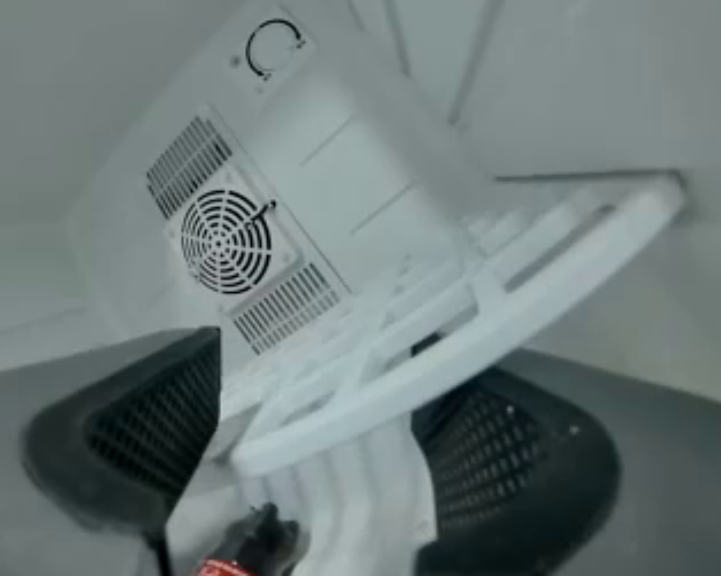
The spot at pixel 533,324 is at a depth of 5.3 cm.
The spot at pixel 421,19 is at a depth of 8.7 cm.
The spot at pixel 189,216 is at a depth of 24.5 cm.
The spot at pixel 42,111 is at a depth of 15.2 cm.
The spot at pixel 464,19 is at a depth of 6.8 cm.
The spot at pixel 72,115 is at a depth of 17.4 cm.
